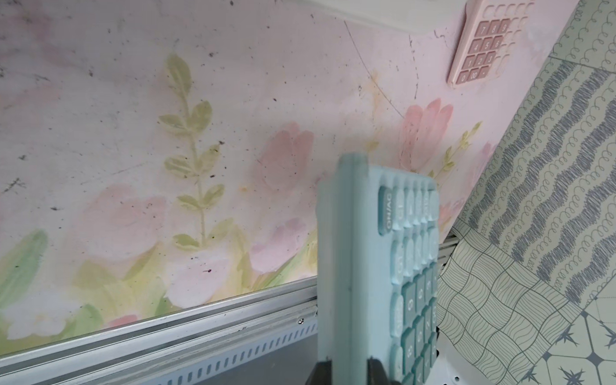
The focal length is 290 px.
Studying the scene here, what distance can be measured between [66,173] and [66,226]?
0.130ft

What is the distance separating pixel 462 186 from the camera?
0.536m

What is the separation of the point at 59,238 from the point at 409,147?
0.359 meters

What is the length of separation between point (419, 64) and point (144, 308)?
1.200 feet

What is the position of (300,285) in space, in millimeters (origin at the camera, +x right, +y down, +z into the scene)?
(-8, 122, 412)

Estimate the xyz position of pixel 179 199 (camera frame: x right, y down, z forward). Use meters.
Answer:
(-0.103, 0.006, 0.261)

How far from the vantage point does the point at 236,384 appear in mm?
441

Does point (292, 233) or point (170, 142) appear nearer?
point (170, 142)

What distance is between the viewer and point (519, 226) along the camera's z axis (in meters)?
0.566

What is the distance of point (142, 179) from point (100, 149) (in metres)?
0.031

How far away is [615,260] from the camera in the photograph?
0.438m

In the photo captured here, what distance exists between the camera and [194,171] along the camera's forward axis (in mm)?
255

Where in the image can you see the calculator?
(368, 250)

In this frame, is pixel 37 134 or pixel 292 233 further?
pixel 292 233

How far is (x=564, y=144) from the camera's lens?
50.5 cm

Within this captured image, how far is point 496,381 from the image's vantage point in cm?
59.9

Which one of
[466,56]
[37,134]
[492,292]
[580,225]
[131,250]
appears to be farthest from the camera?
[492,292]

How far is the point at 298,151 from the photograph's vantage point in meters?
0.298
